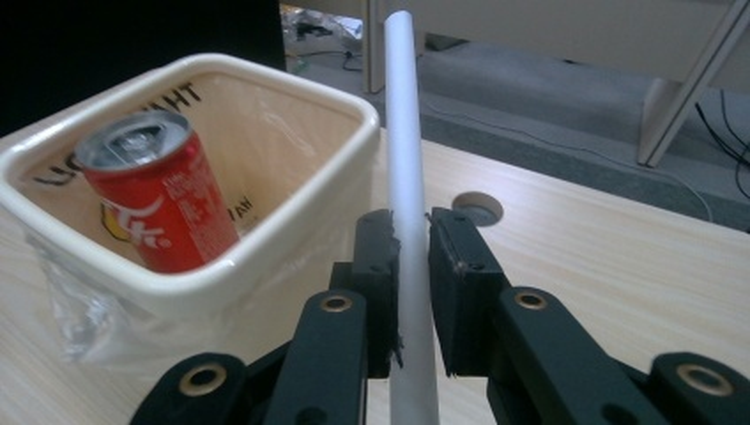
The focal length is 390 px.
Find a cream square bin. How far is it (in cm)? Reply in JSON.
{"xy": [287, 131], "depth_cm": 27.7}
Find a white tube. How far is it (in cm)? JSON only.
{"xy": [413, 379], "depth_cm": 8.7}
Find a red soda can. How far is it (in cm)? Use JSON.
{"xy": [142, 156], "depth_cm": 18.4}
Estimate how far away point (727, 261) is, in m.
0.332
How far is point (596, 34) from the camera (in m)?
1.293
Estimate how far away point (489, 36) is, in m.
1.459
